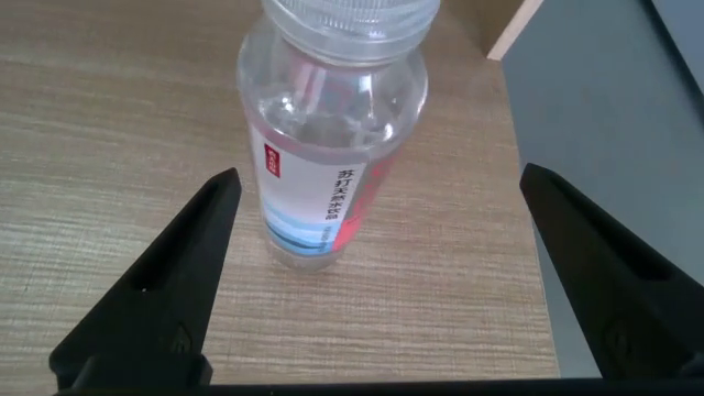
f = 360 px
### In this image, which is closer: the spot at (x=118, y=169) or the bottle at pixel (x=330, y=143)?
The bottle at pixel (x=330, y=143) is closer to the camera.

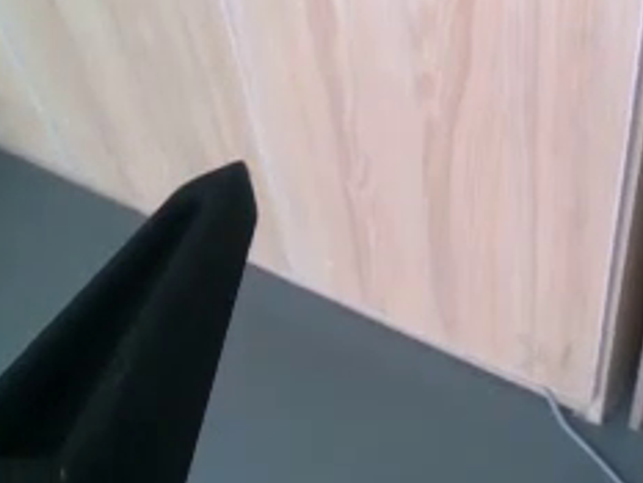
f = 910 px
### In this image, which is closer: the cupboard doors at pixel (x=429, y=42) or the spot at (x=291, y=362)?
The cupboard doors at pixel (x=429, y=42) is closer to the camera.

